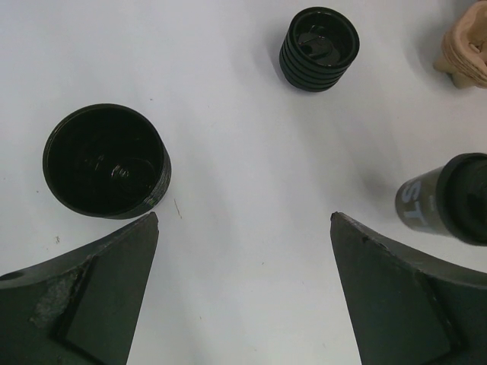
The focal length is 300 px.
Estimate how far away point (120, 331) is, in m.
0.106
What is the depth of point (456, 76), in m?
0.433
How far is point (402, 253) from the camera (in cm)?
9.2
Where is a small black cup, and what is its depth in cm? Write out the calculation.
Position in the image: (320, 47)
Edge pixels: (285, 37), (350, 62)
Apparent span = sqrt((350 - 285)^2 + (62 - 37)^2) = 70 px
True span: about 8.5 cm
Depth = focal length * true span / apparent span = 300 * 8.5 / 70 = 36.4 cm
